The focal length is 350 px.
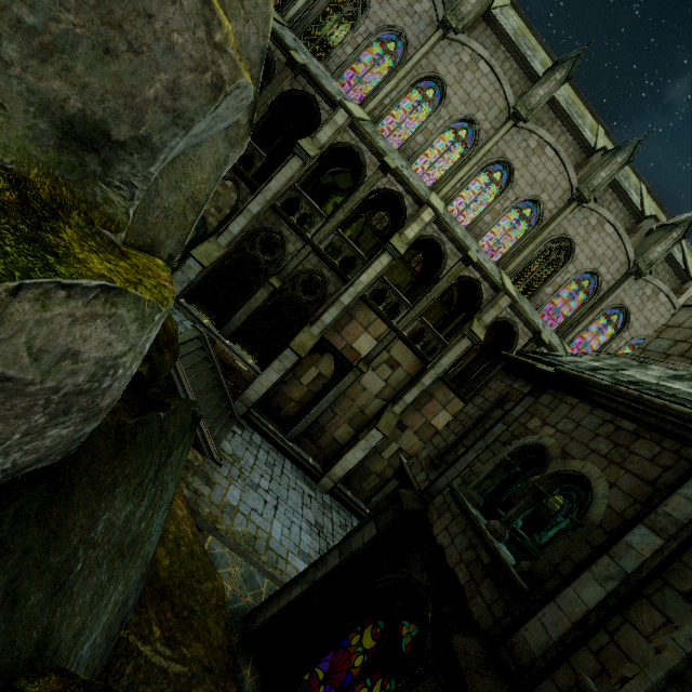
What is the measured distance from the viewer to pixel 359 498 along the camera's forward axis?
19500 mm

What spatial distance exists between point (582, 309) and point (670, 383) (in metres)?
18.1

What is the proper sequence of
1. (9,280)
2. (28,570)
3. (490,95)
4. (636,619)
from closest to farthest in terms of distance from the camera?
(9,280), (28,570), (636,619), (490,95)

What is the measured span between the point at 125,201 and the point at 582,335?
37.9 metres

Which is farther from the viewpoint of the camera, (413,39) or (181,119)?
(413,39)

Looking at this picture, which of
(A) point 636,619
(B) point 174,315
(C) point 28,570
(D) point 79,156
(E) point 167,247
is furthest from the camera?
(B) point 174,315

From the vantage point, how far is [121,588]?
4117 millimetres

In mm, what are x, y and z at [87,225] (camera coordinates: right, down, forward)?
(-1317, -613, 1760)

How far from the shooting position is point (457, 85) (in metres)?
19.2

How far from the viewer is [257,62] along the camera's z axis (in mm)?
2986

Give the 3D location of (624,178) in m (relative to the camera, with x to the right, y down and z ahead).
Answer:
(21.27, -12.76, 26.44)

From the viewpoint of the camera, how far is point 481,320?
18.1 metres

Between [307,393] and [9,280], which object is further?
[307,393]

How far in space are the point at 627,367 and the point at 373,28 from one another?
68.9 feet

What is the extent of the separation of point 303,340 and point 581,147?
23393 mm

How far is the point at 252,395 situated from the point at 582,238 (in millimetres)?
21520

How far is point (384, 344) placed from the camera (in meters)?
18.1

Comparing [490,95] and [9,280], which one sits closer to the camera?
[9,280]

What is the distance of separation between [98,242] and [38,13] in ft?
2.83

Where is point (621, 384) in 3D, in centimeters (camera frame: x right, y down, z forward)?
(515, 72, 648)

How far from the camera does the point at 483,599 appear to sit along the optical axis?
5355mm

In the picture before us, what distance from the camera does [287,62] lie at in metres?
15.5

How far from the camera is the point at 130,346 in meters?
1.80
